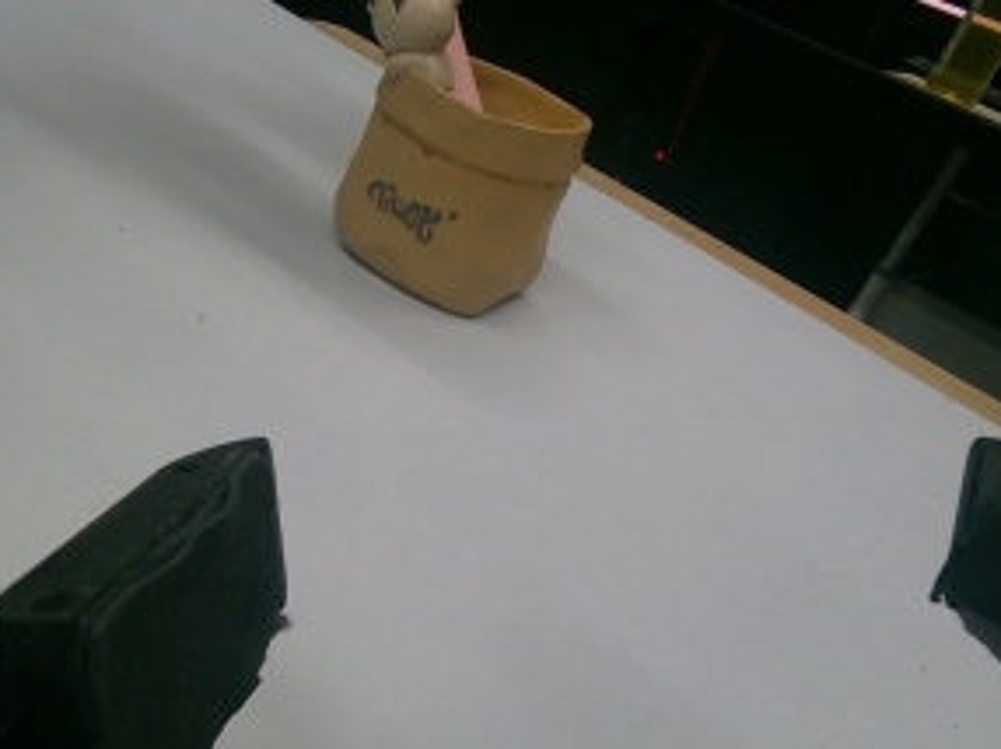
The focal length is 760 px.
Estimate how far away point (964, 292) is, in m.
1.542
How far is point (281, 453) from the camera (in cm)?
20.4
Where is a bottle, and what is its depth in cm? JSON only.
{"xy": [967, 75], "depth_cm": 109.3}
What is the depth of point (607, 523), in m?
0.225
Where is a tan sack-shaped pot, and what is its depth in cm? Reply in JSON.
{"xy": [453, 187], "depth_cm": 26.5}
